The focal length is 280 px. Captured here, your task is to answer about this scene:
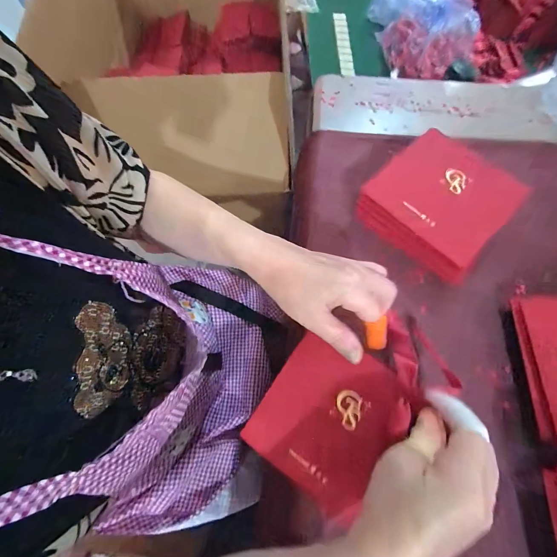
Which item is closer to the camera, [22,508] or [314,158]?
[22,508]

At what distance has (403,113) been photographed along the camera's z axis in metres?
0.420

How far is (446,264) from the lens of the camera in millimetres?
312

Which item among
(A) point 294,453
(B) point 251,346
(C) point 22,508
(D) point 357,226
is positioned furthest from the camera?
(B) point 251,346

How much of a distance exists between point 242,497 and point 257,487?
2.5 cm

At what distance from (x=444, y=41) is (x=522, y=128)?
1.580 feet

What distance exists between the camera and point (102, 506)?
23.6 centimetres

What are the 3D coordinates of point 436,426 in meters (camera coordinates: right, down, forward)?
(0.122, 0.115, 0.220)

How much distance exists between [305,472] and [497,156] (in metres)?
0.482

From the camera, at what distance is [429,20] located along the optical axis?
71.4 cm

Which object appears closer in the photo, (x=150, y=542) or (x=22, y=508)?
(x=22, y=508)

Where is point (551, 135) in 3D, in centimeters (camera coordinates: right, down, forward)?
(39.8, -20.9, 41.4)

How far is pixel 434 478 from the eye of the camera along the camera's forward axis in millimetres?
188

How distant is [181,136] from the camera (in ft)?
1.572

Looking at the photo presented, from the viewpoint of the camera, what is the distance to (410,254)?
33.1 centimetres

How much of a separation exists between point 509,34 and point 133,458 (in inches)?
53.49

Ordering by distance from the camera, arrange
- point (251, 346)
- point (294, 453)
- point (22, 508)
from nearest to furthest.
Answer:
point (22, 508), point (294, 453), point (251, 346)

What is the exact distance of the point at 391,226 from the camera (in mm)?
329

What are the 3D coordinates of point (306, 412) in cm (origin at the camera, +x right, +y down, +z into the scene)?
(2.9, 13.5, 28.6)

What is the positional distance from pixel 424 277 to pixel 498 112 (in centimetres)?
30.6

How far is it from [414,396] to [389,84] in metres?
0.461

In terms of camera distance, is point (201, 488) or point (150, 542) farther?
point (201, 488)

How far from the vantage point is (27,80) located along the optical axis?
0.179 metres
